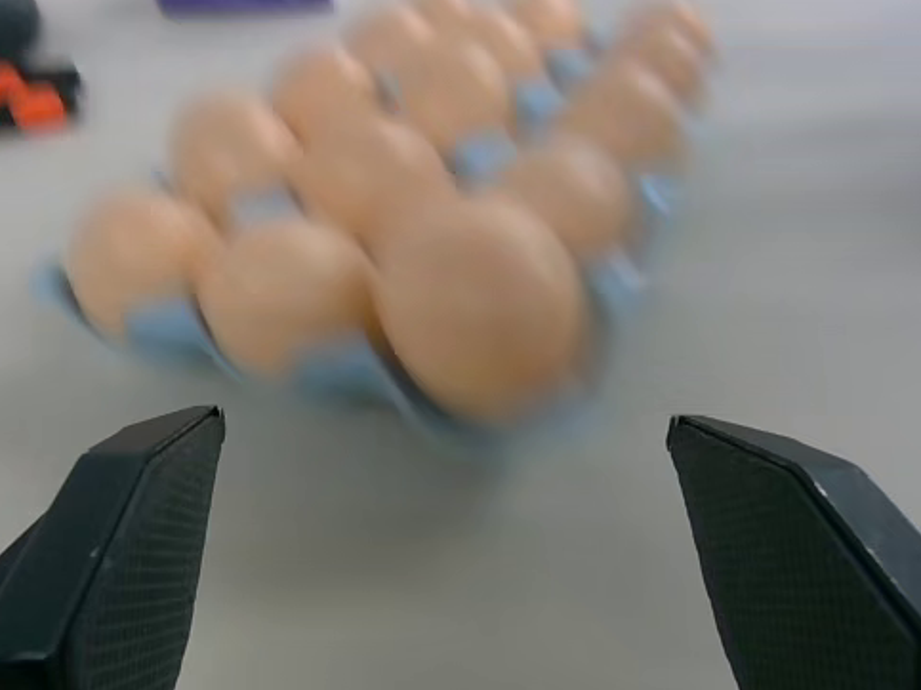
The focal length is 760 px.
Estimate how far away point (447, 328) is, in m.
0.145
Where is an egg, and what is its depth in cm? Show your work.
Location: (142, 246)
Edge pixels: (73, 290), (203, 214)
Span in pixels = sqrt((203 - 73)^2 + (290 - 214)^2) = 151 px
Real span ≈ 3.6 cm
Depth = focal length * real span / span in pixels = 760 * 3.6 / 151 = 18.1 cm
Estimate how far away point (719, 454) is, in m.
0.090
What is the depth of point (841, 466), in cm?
7.4
